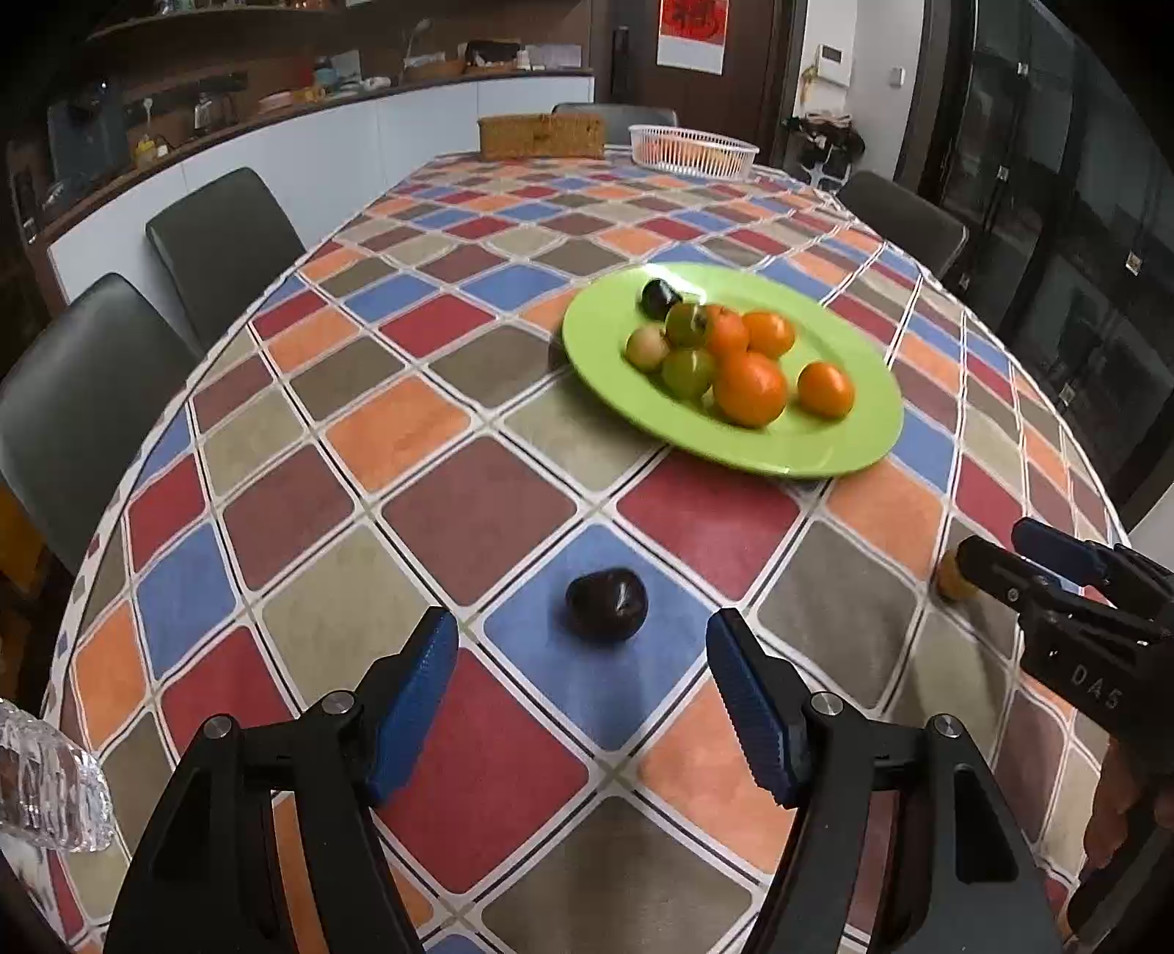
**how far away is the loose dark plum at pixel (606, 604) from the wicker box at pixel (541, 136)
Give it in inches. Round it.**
36 inches

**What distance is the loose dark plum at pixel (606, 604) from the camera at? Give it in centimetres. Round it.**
15 centimetres

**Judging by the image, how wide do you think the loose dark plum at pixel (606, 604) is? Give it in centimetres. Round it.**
3 centimetres

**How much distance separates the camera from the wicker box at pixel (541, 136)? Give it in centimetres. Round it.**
67 centimetres

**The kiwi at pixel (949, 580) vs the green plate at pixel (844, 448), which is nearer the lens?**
the kiwi

